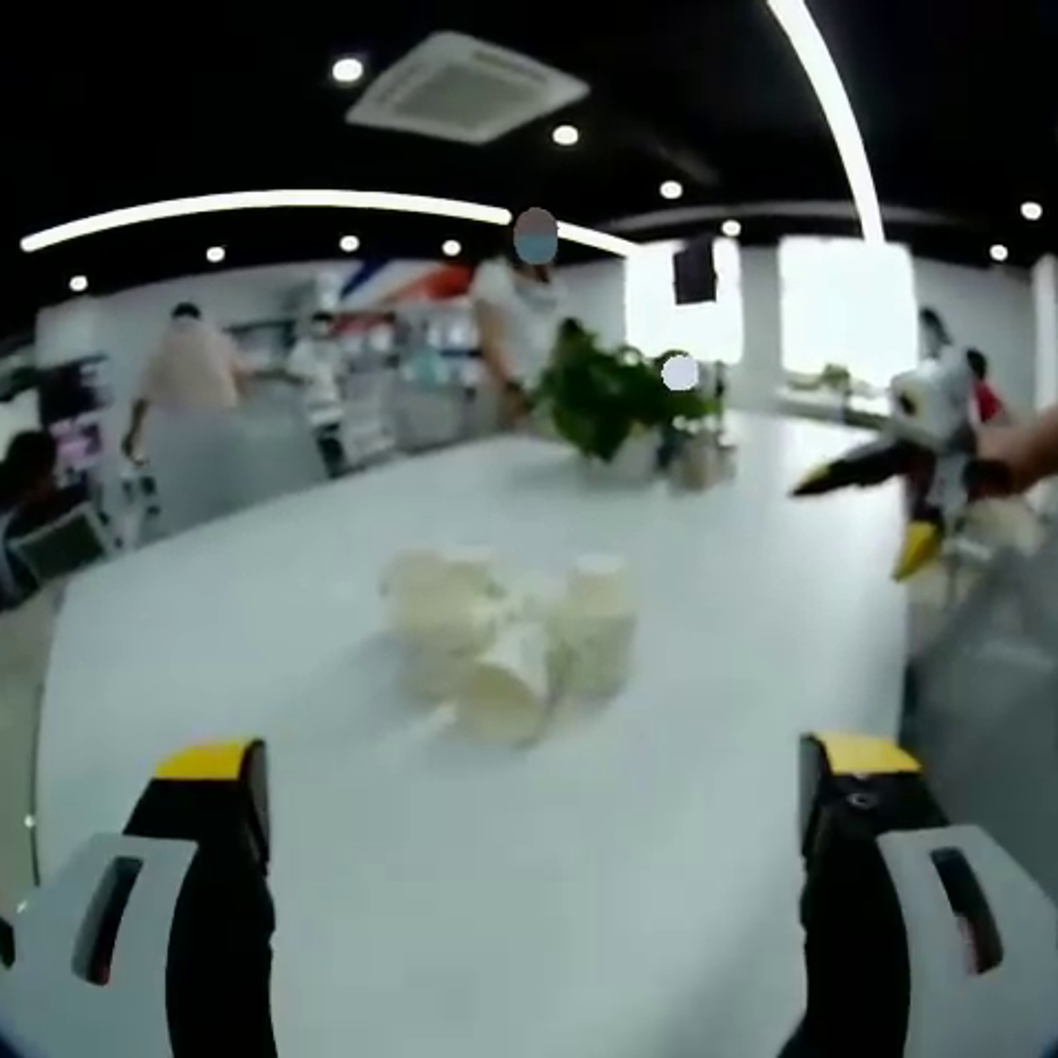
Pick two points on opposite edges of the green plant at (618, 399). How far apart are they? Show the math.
Physical size ≈ 28.2 cm
Endpoints: (543, 378), (683, 418)
Size in pixels = sqrt((683 - 543)^2 + (418 - 378)^2) = 146 px
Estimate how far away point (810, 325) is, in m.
4.038
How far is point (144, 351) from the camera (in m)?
3.162
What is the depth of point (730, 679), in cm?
37.7
